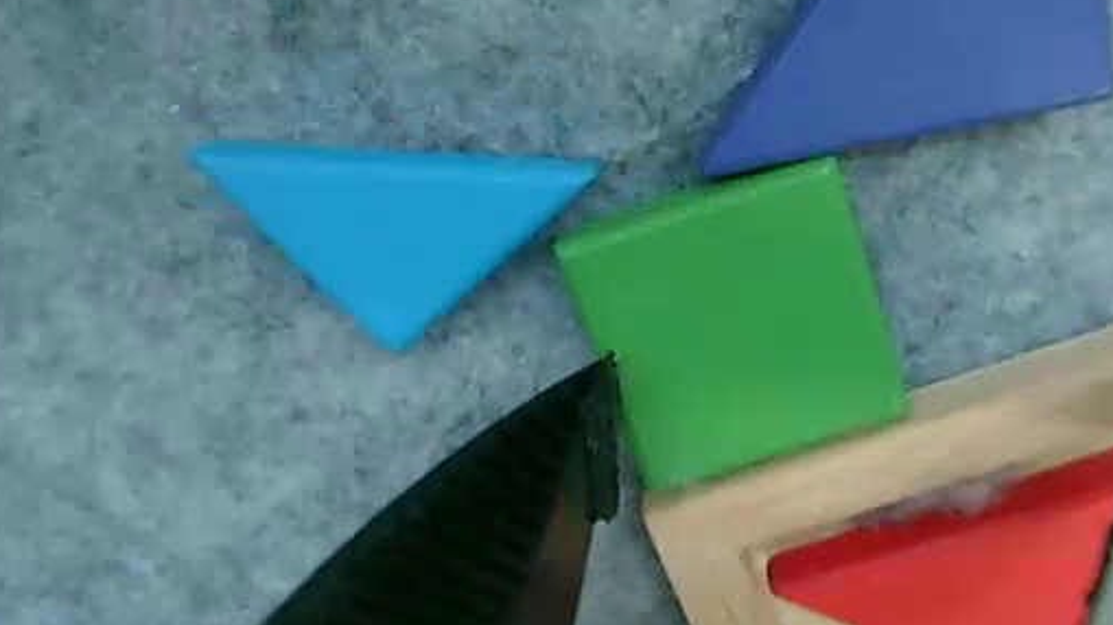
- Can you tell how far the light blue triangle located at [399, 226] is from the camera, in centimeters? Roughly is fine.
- About 12 cm.
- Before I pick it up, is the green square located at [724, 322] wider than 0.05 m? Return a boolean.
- False
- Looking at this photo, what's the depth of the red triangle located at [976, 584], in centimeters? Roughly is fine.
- Close to 13 cm.
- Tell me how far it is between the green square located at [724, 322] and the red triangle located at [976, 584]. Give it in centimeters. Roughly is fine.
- Somewhere around 5 cm.
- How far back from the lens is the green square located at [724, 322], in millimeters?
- I'd estimate 122 mm.
